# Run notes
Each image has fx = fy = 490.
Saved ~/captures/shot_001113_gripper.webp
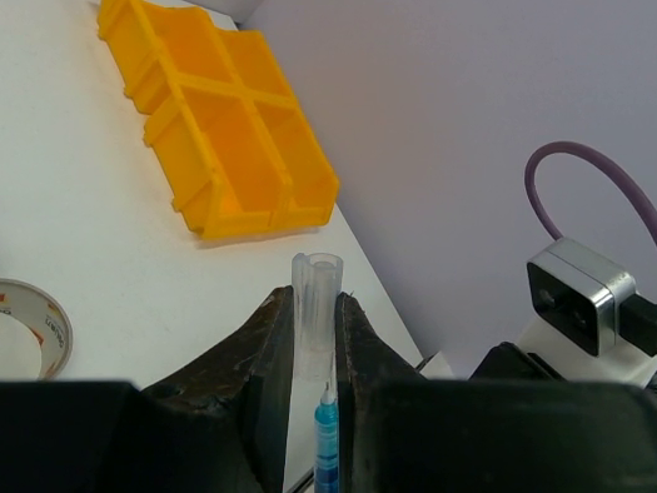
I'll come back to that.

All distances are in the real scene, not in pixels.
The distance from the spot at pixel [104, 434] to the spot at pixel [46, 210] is 47 cm.
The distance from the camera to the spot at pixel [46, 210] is 44 cm.
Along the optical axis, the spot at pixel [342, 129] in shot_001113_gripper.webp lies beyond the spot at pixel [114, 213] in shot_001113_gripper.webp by 36 cm.
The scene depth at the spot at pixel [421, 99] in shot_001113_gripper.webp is 77 cm.
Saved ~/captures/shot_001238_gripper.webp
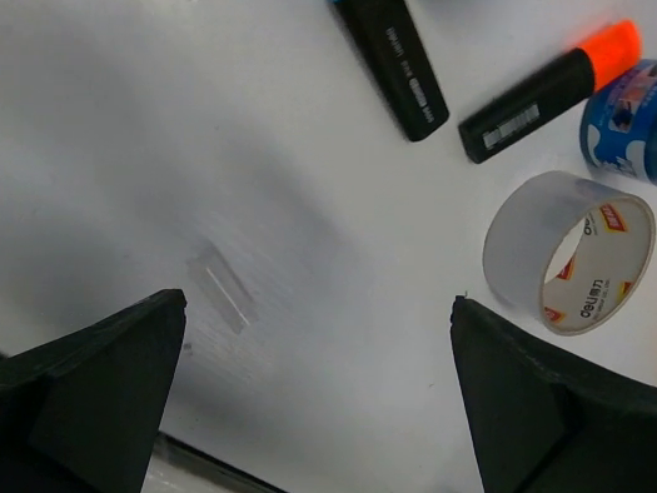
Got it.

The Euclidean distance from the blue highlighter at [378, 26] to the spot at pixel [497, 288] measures 17 cm.
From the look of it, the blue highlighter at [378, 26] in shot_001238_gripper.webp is 19 cm from the camera.
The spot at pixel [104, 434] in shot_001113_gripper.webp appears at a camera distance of 3 cm.
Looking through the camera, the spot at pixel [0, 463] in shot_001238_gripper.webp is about 7 cm away.
